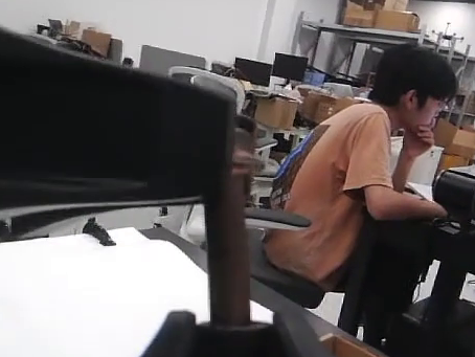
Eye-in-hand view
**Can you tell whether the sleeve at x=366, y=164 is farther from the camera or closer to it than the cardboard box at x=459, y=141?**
closer

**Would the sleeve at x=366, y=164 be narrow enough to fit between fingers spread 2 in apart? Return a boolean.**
false

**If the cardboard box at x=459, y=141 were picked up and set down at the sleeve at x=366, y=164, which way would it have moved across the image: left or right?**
left

